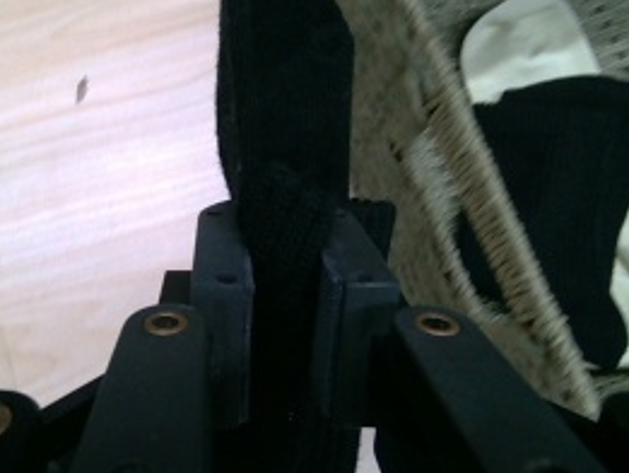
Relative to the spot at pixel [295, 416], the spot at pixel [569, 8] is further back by 232 millimetres.
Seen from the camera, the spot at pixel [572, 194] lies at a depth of 297 millimetres.
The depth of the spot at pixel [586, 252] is 292 millimetres.
